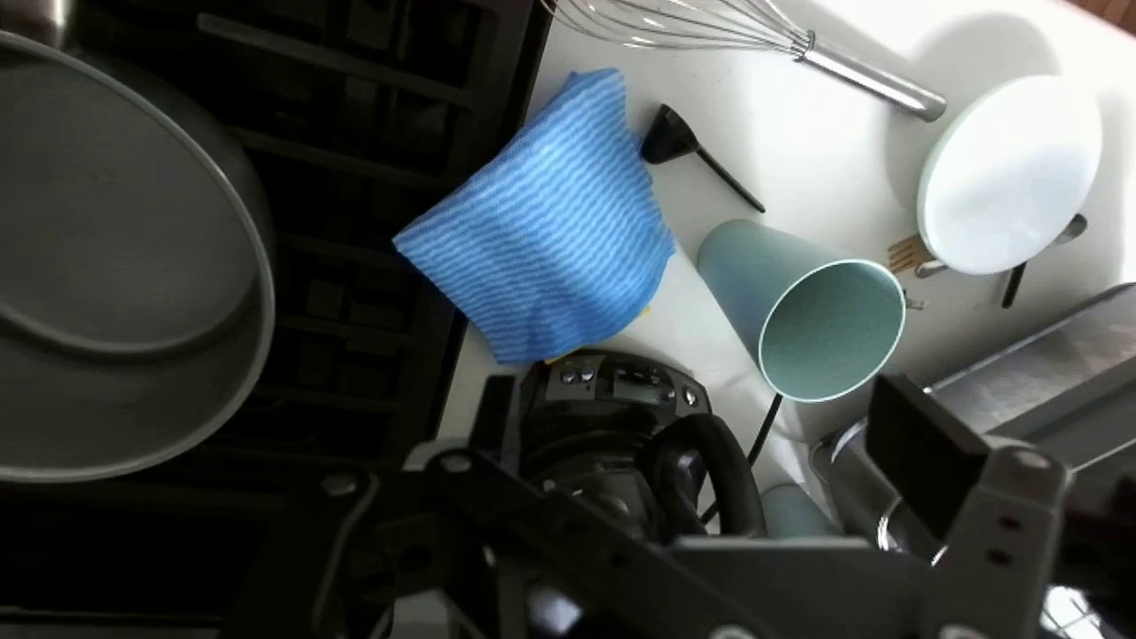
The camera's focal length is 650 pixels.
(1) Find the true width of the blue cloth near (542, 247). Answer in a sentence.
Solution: Side to side, the width of the blue cloth near (542, 247) is about 0.148 m.
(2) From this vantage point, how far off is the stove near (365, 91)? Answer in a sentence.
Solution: The stove near (365, 91) lies at roughly 0.373 m from the camera.
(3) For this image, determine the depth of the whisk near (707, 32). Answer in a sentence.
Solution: The z-distance from the camera to the whisk near (707, 32) is 0.399 m.
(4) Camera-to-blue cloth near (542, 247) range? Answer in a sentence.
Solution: From the lens, the blue cloth near (542, 247) is about 0.373 m away.
